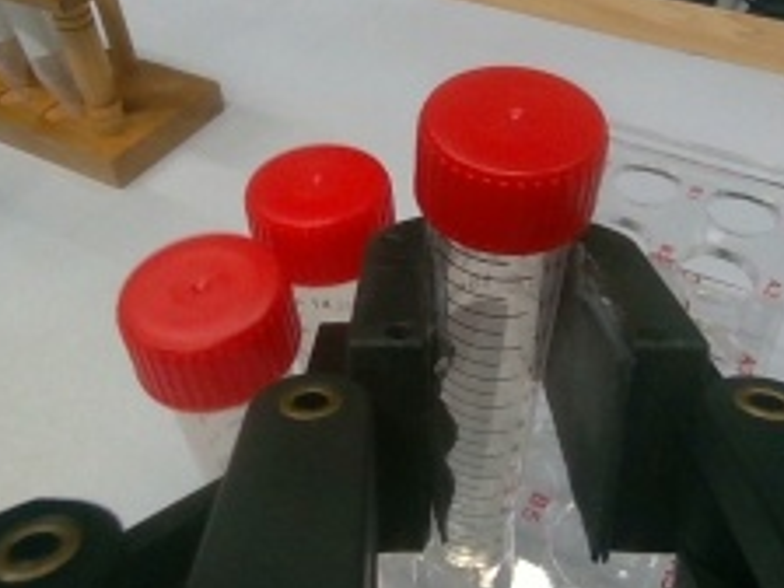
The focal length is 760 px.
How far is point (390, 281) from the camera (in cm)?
8.1
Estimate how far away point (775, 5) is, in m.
1.70
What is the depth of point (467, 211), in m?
0.07
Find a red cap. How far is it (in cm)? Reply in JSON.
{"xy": [509, 145], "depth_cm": 6.8}
